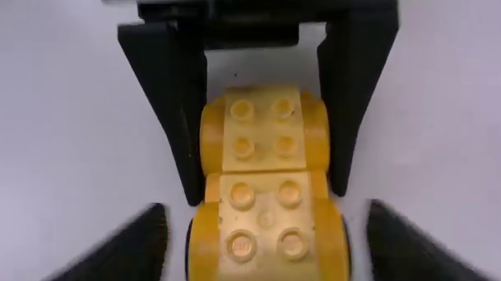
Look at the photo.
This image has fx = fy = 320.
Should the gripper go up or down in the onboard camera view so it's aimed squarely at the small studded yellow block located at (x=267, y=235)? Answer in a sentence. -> To be aimed dead at the small studded yellow block located at (x=267, y=235), I should move in my camera view down.
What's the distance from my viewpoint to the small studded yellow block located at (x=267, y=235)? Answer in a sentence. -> In camera coordinates, the small studded yellow block located at (x=267, y=235) has a depth of 103 mm.
